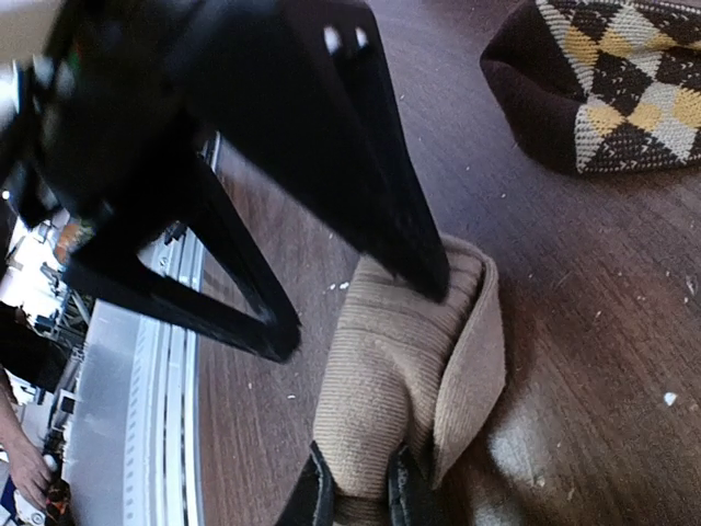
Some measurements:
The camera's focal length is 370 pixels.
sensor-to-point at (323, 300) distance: 6 inches
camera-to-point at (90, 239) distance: 3 inches
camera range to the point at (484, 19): 6 inches
